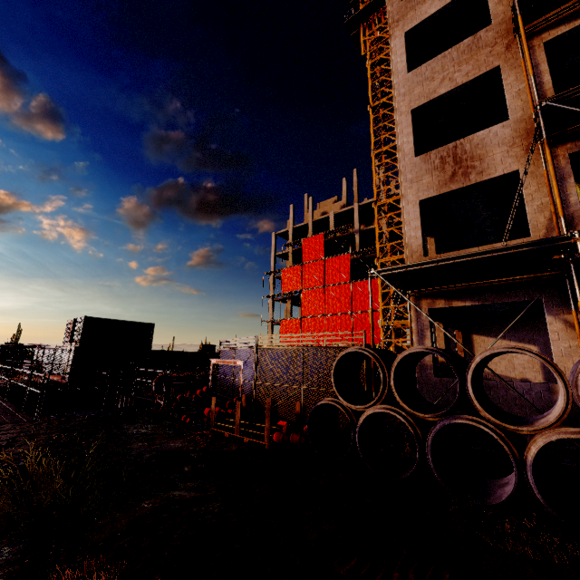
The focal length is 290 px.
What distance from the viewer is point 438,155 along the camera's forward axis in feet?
34.3

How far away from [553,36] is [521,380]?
13.4 metres

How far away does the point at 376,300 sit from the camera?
34344mm

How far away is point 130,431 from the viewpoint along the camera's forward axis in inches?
303

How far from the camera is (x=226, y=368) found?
1227 cm

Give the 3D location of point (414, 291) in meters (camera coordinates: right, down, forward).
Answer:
(4.22, 0.05, 9.83)

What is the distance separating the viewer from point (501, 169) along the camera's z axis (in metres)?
9.08

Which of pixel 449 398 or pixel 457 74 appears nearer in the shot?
pixel 449 398

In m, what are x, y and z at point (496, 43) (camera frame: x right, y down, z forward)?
(7.05, -8.42, 9.92)

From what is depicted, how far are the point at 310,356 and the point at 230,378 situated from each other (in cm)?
446

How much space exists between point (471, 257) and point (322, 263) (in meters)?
34.5

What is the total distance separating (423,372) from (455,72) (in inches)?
428

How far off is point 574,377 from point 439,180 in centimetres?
813

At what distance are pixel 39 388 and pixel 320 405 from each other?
822 inches

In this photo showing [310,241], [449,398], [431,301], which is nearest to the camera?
[449,398]

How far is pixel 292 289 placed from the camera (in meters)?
43.2

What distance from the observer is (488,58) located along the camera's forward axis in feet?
32.8

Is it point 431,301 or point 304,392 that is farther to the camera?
point 431,301

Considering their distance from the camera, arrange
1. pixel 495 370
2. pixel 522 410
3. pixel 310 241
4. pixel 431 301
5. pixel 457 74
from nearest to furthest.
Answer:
pixel 522 410, pixel 431 301, pixel 457 74, pixel 495 370, pixel 310 241

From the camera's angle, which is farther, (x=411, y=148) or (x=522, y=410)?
(x=411, y=148)

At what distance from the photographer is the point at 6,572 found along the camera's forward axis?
284cm

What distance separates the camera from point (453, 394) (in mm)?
8742

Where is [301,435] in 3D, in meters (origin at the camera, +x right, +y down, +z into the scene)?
(0.26, 3.30, 6.57)
